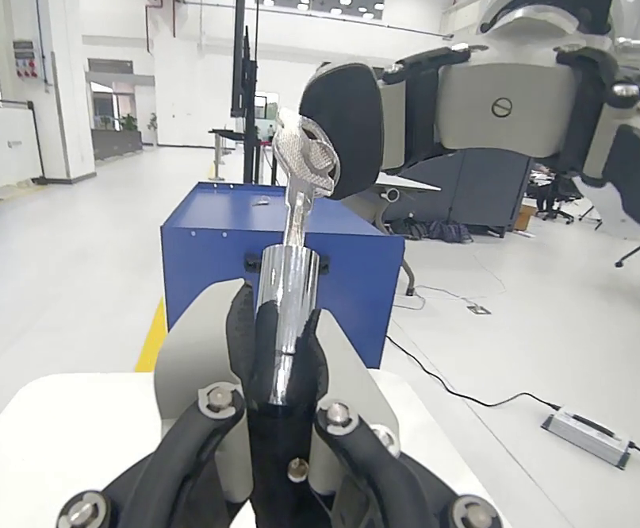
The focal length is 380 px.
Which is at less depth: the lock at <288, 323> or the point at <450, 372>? That's the lock at <288, 323>.
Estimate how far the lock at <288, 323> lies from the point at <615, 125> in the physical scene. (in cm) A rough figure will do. Straight line: 13 centimetres.
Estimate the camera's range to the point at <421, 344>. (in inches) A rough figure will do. About 82 inches.
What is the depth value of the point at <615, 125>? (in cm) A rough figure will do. Depth: 14 centimetres.
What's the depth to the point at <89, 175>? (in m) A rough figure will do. 6.12 metres, roughly.
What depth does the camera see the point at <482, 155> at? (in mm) Depth: 4169 millimetres.
